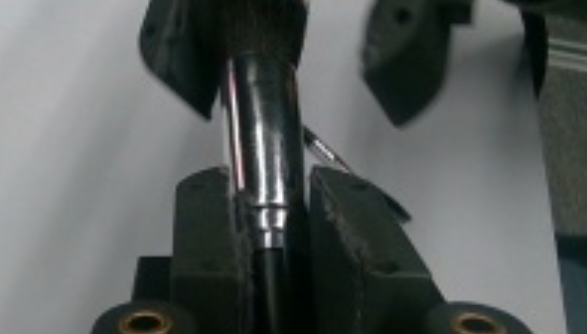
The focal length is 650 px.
Along the camera's viewing axis, the point at 487,326 is 7.3 cm out.
The point at 511,278 appears at a camera distance of 27.2 cm.
Looking through the camera, the point at 418,299 is about 7.4 cm away.
From the look of it, the point at 123,174 is 27.9 cm from the camera.
Of the two, the point at 278,37 and the point at 138,19, the one nearest the camera is the point at 278,37.
